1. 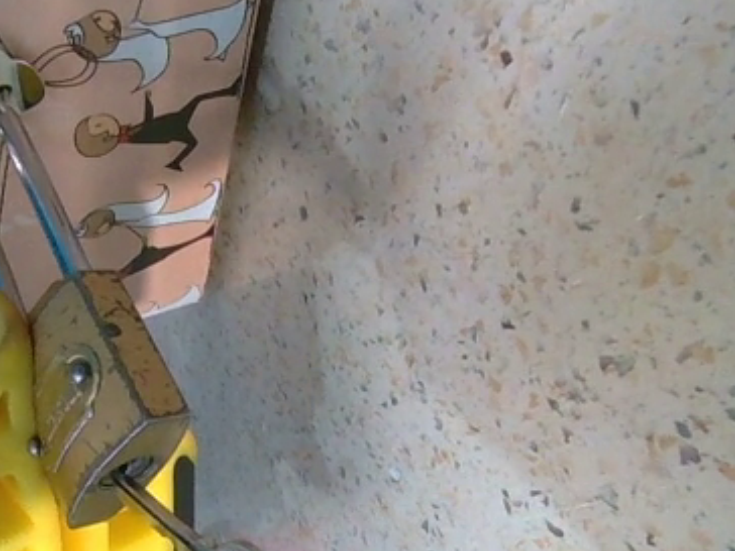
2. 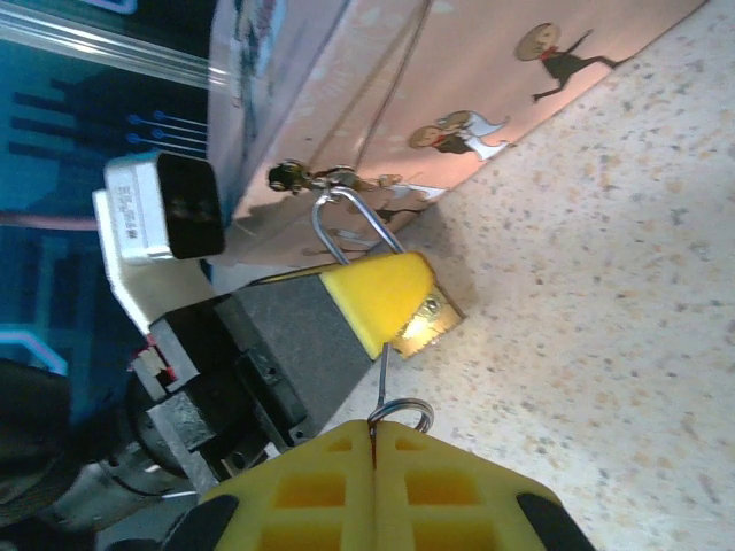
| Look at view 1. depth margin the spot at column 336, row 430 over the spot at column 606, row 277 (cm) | 9.2 |
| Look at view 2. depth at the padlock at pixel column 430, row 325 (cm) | 17.4 |
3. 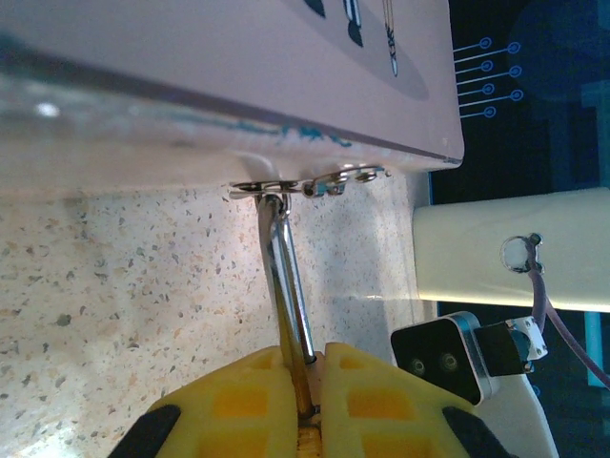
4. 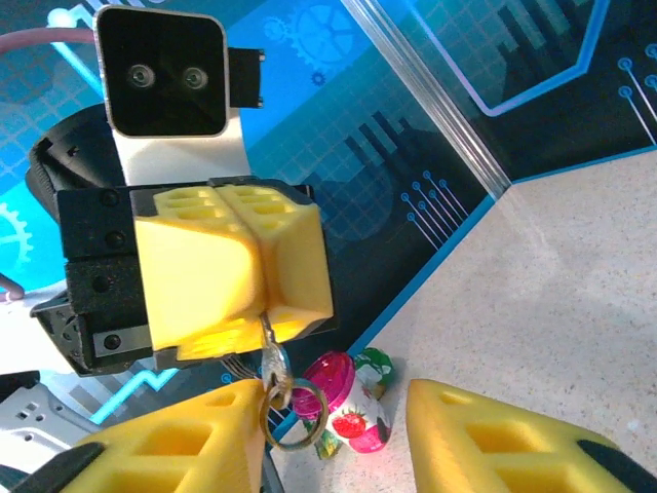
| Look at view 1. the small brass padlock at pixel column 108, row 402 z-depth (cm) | 10.6 |
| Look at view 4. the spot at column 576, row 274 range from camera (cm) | 48.7 |
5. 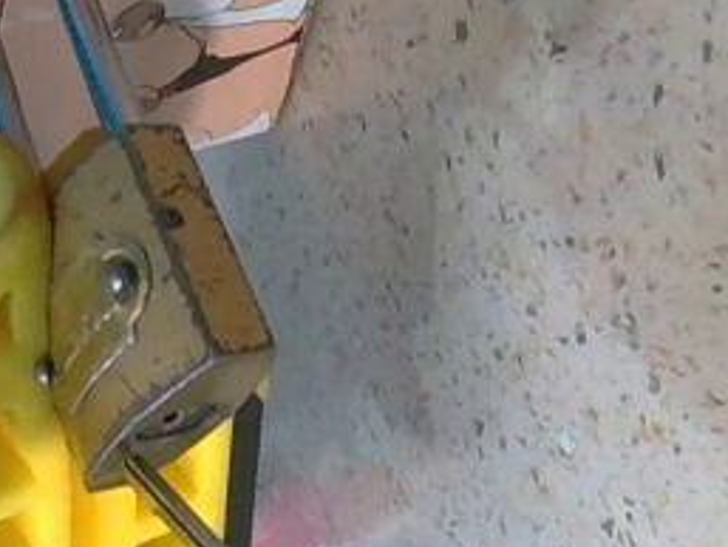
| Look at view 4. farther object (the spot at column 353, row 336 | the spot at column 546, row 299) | spot at column 353, row 336 |
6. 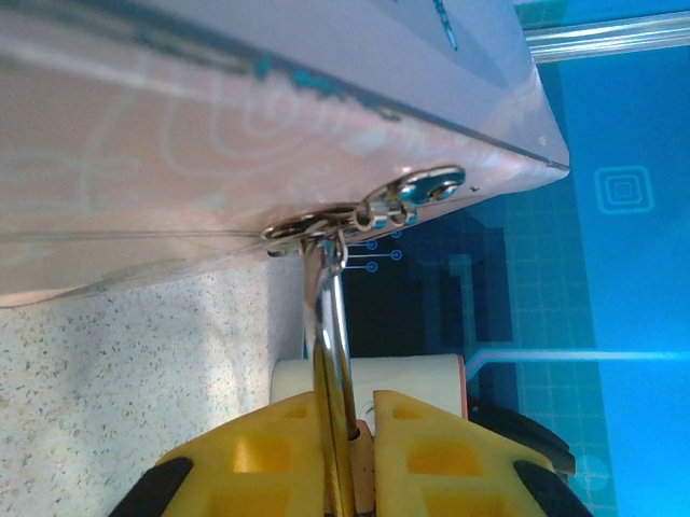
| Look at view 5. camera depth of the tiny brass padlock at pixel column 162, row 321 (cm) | 10.5 |
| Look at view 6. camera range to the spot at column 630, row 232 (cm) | 61.1 |
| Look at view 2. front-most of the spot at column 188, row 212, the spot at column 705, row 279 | spot at column 705, row 279 |
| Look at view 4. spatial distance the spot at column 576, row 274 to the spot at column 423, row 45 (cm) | 55.7 |
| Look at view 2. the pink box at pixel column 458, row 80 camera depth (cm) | 12.7 |
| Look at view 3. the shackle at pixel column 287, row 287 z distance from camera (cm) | 7.2 |
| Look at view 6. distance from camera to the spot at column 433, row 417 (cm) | 7.6 |
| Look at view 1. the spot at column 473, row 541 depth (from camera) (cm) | 15.8 |
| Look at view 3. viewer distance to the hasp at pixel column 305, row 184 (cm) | 7.5 |
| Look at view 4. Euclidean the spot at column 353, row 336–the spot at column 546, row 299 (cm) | 39.7 |
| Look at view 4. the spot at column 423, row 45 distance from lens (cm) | 80.5 |
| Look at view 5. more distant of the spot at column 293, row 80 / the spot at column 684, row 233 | spot at column 293, row 80 |
